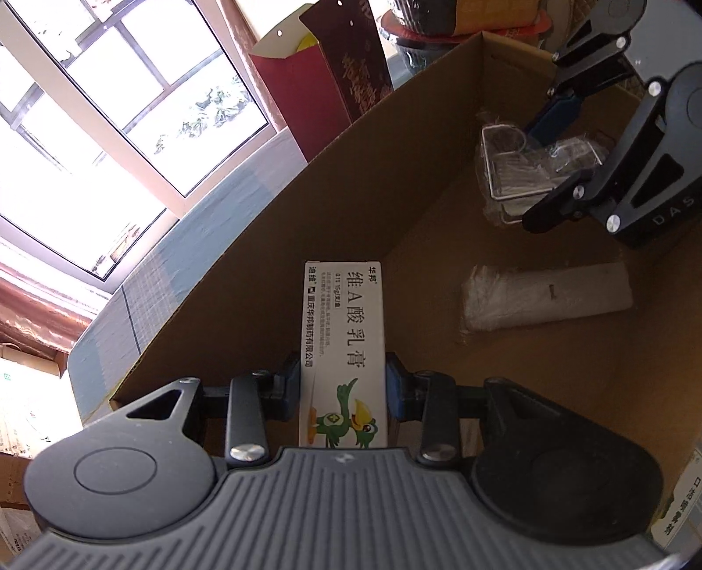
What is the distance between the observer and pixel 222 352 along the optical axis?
0.584 ft

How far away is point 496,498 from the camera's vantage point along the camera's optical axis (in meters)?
0.045

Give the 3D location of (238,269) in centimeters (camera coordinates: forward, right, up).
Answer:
(15.5, -5.2, 0.5)

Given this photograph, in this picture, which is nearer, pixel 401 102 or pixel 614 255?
pixel 401 102

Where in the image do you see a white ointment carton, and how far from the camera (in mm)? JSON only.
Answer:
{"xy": [343, 347], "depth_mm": 132}

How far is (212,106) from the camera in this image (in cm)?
187.5

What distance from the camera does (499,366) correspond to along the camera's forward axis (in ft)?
0.664

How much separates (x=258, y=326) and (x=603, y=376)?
241 millimetres

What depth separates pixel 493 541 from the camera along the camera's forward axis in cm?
3.6

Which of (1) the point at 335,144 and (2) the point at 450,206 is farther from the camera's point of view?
(2) the point at 450,206

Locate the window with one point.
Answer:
(110, 145)

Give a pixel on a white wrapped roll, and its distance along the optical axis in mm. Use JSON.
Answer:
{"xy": [549, 296], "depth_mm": 196}

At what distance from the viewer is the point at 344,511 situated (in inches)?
1.83

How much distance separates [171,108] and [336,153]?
2.415 m

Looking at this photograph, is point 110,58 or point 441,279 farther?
point 110,58

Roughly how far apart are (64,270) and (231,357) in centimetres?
153.2

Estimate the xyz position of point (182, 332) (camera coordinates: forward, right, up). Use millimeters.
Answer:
(147, -80, -26)

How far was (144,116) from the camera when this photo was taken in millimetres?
1838

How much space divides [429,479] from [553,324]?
0.657 ft

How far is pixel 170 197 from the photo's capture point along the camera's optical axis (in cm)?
135.0
